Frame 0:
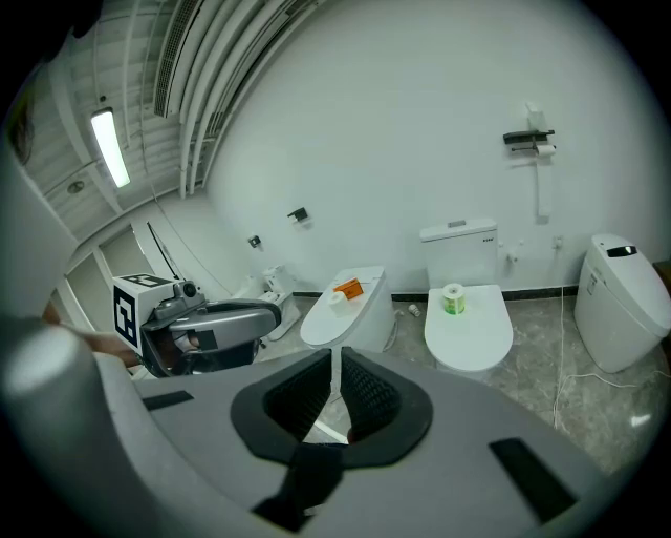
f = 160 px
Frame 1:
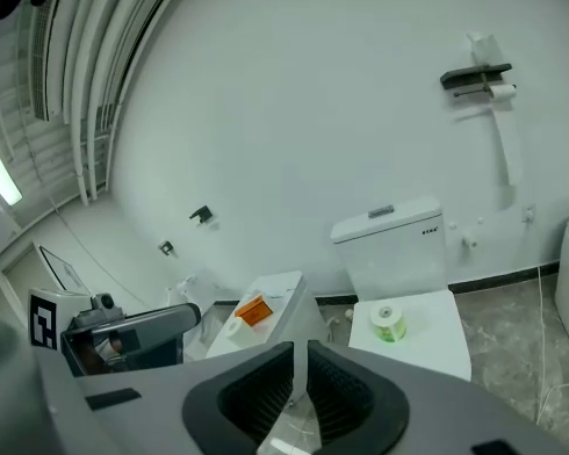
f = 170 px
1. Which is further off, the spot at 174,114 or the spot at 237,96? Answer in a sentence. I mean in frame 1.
The spot at 174,114, it's more distant.
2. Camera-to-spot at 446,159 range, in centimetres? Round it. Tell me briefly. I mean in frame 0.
Depth: 70cm.
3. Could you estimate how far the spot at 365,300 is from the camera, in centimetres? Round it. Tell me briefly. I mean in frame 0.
Maybe 88cm.
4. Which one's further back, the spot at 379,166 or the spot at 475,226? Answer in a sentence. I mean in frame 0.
The farther one is the spot at 379,166.
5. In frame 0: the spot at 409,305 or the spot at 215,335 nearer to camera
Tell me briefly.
the spot at 215,335
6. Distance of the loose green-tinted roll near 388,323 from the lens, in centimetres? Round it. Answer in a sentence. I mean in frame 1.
The camera is 38cm from the loose green-tinted roll near 388,323.
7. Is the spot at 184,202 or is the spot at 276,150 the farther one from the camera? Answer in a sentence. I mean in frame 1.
It would be the spot at 184,202.
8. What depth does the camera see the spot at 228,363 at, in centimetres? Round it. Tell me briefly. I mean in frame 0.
About 13cm.
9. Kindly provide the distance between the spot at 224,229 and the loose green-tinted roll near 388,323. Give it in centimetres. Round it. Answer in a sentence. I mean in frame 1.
I'd say 131cm.
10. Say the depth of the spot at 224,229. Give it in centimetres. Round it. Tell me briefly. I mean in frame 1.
Somewhere near 141cm.
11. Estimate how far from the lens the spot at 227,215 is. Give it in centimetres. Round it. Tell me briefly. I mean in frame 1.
Roughly 132cm.
